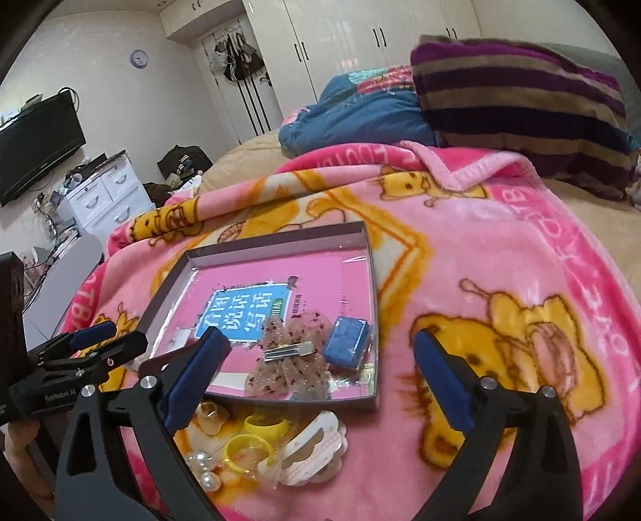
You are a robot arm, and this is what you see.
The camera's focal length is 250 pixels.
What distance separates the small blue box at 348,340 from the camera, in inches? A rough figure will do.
8
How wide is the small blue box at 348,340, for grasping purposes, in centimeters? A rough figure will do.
3
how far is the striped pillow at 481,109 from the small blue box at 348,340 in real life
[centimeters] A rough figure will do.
48
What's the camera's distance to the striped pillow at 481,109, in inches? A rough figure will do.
13
